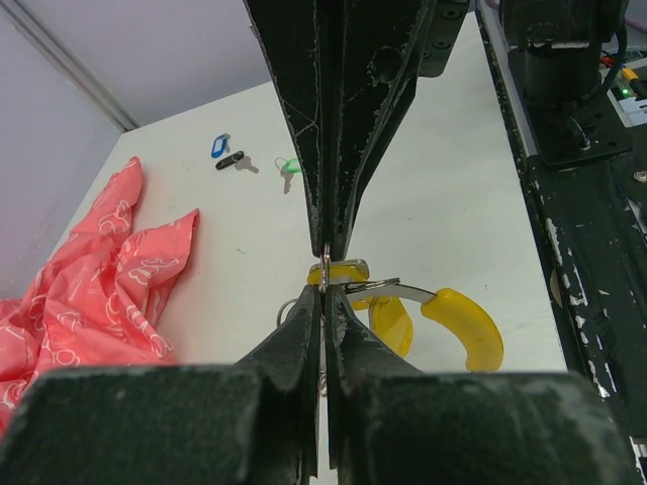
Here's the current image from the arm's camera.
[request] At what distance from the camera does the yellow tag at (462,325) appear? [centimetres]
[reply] I'd estimate 16.9 centimetres.
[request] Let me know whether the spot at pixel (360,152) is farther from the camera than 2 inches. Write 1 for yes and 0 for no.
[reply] 1
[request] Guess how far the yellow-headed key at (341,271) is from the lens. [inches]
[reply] I'd estimate 6.2 inches.
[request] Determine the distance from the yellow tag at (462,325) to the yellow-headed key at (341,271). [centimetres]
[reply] That's roughly 5.9 centimetres.
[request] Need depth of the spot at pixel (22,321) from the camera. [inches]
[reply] Its depth is about 16.3 inches.
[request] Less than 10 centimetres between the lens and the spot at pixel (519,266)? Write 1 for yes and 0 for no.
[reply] 0
